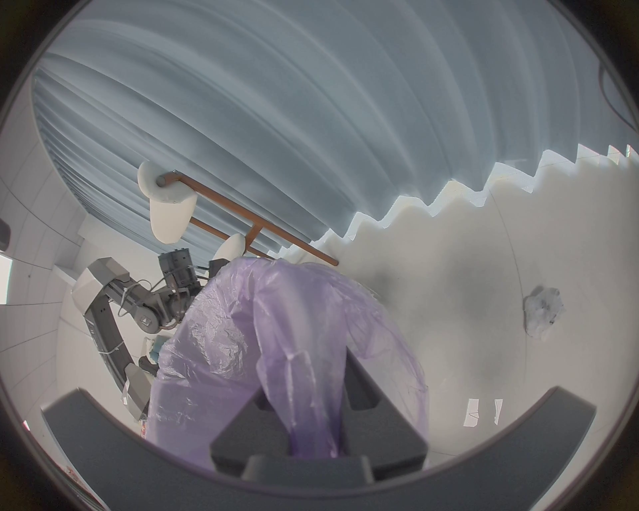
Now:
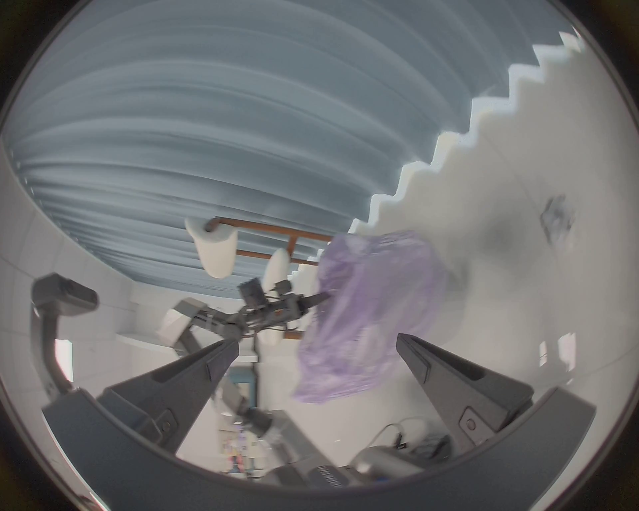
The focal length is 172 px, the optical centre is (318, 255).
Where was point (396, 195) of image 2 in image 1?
[382, 222]
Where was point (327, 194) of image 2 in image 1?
[311, 192]
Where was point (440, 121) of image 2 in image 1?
[457, 168]
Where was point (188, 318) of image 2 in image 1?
[100, 285]
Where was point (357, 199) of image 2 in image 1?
[340, 210]
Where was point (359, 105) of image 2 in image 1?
[388, 112]
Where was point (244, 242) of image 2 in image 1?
[205, 211]
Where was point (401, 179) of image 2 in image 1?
[393, 207]
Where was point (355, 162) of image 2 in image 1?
[355, 171]
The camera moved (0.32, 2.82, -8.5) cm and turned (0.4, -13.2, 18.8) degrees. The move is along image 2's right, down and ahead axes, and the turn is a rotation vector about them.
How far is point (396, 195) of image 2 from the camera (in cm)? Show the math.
Same point in image 1: (382, 222)
Lens distortion: too large to triangulate
Estimated depth ≈ 69.3 cm
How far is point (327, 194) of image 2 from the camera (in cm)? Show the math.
Same point in image 1: (311, 192)
Lens distortion: small
Corrected for the turn = (311, 192) rotated by (-0.4, 13.2, -18.8) degrees = (330, 192)
Parallax in x = 330 - 327 = 3 px, too small to triangulate
Estimated depth ≈ 69.7 cm
